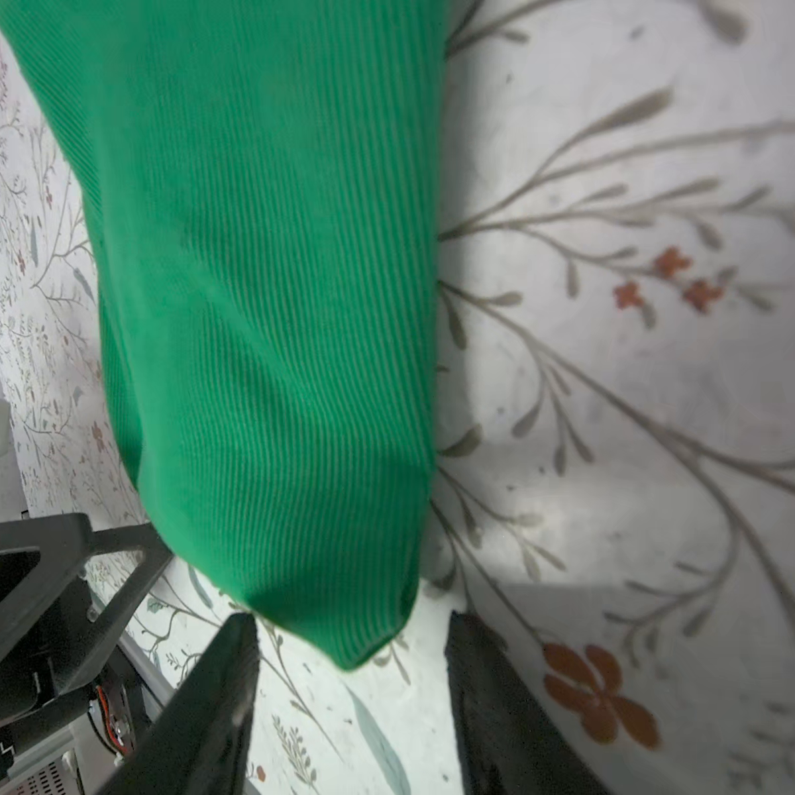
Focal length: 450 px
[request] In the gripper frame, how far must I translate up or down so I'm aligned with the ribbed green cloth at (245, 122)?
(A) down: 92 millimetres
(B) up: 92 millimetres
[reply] B
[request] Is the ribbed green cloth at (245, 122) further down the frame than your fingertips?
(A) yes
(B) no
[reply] B
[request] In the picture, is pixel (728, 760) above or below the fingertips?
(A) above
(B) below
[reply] B
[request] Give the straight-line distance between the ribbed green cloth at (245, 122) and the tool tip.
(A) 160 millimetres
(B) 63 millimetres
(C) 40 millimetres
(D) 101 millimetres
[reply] D
